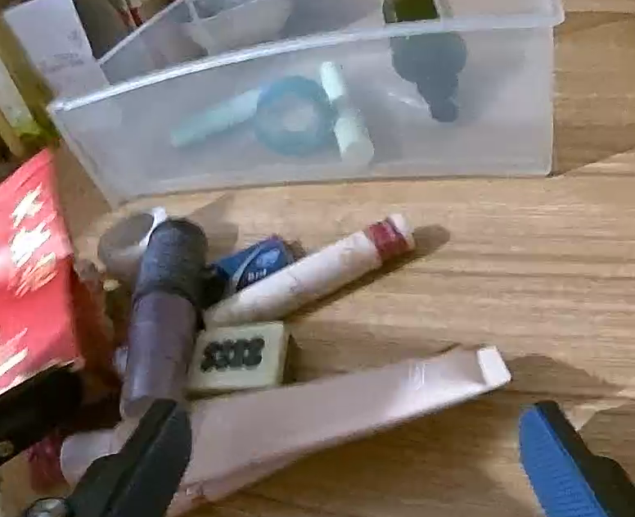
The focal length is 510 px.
<question>Locate a purple cylinder with one point.</question>
<answer>(x=162, y=309)</answer>
<question>Point to a mahjong tile, then give the depth in cm.</question>
<answer>(x=240, y=362), 16.0 cm</answer>
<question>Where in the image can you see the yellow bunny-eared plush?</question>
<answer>not in view</answer>
<question>What's nearer the camera in this picture, point (x=547, y=210) or point (x=615, y=421)?</question>
<answer>point (x=615, y=421)</answer>
<question>Which one is less deep in the scene, point (x=196, y=35) or point (x=504, y=290)?</question>
<answer>point (x=504, y=290)</answer>
